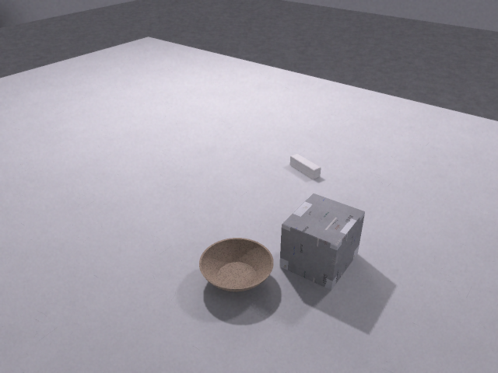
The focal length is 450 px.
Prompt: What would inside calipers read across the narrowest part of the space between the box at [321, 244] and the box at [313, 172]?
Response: 12.9 cm

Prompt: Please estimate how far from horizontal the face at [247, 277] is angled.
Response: 0 deg

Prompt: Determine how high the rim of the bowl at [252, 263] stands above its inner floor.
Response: 2.0 cm

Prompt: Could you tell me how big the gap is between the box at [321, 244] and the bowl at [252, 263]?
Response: 1.2 cm

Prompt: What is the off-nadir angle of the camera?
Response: 57 deg

